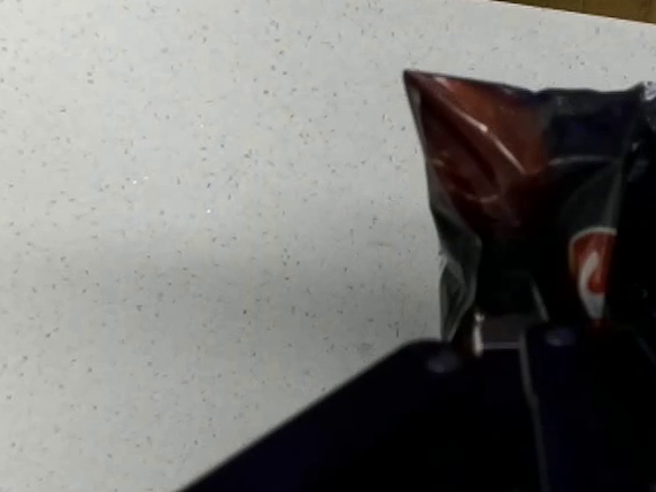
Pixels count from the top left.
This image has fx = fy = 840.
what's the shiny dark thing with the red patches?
a plastic packet or bag
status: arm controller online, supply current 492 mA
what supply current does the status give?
492 mA
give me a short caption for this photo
a gripper reaches toward a shiny packet on a speckled surface.
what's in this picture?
a dark, shiny plastic packet with some red on it sits on a pale speckled surface, with dark gripper parts in front of it.
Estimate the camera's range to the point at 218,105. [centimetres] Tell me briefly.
It's 51.4cm away.
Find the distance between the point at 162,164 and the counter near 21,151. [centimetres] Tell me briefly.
About 8.0cm.
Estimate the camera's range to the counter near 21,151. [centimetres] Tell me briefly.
Its depth is about 51.6cm.
